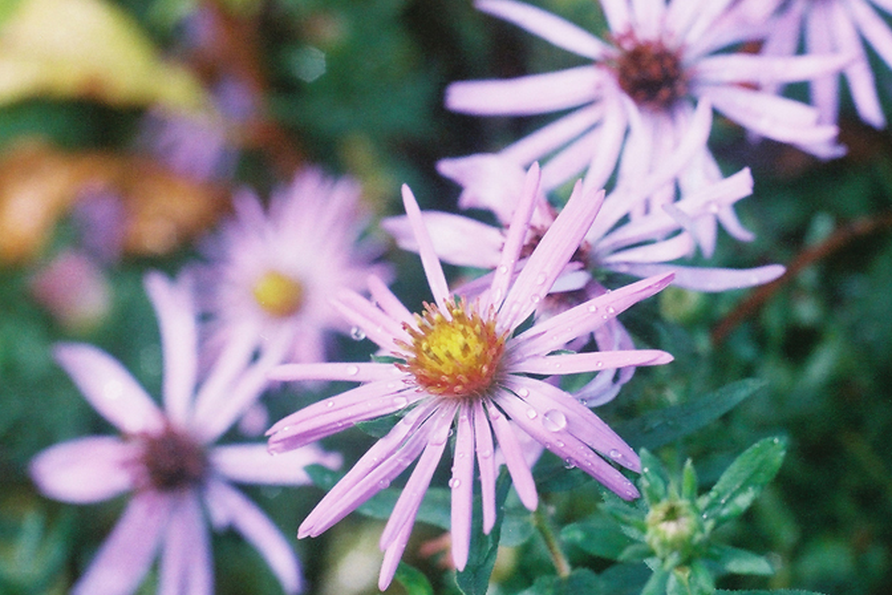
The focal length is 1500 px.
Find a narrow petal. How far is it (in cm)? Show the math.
Position in the image: (462, 485)
Opposite edges: (458, 569), (466, 403)
Size in pixels = √((466 - 458)² + (569 - 403)²) = 166 px
Actual size ≈ 1.3 cm
Depth = focal length · actual size / size in pixels = 1500 · 1.3 / 166 = 11.7 cm
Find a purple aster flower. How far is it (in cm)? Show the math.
Position in the image: (473, 381)
Opposite edges: (301, 529), (668, 278)
Size in pixels = √((668 - 301)² + (529 - 278)²) = 445 px
Actual size ≈ 3.7 cm
Depth = focal length · actual size / size in pixels = 1500 · 3.7 / 445 = 12.5 cm
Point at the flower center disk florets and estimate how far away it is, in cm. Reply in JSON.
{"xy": [453, 351], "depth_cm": 12.5}
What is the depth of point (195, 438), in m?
0.193
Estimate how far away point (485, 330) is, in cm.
12.6
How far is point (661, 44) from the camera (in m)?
0.155
